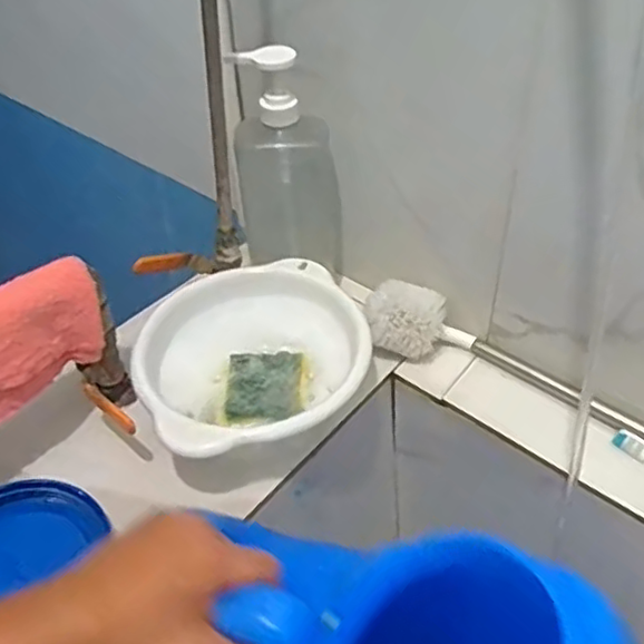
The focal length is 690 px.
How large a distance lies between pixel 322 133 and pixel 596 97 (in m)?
0.256

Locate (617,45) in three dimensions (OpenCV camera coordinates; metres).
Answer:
(0.205, -0.192, 0.451)

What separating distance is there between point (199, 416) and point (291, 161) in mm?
246

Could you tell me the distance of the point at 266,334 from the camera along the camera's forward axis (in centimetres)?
66.7

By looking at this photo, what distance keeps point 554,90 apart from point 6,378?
1.526 ft

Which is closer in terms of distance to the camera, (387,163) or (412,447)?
(387,163)

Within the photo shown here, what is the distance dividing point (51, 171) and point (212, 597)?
4.380 feet

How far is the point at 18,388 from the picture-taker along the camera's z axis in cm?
56.1

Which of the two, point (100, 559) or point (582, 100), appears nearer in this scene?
point (100, 559)

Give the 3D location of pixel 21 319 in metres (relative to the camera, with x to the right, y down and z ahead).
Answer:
(-0.221, -0.004, 0.534)

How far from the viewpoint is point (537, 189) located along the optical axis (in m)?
0.557

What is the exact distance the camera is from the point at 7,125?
1378mm

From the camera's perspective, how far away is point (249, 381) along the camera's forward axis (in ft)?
2.057

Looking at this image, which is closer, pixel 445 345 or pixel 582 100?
pixel 582 100

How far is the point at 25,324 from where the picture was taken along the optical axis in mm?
537

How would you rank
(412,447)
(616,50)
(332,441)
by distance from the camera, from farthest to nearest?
(412,447), (332,441), (616,50)

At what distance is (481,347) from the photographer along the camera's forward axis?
2.299 feet

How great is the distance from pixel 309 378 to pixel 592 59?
0.354 metres

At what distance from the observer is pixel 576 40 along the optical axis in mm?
463

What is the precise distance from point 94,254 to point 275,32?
121.8 cm

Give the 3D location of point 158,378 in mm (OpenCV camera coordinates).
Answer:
(-143, 48, 633)

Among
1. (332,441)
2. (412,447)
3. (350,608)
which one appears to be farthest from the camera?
(412,447)

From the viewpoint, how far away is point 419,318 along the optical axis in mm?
672
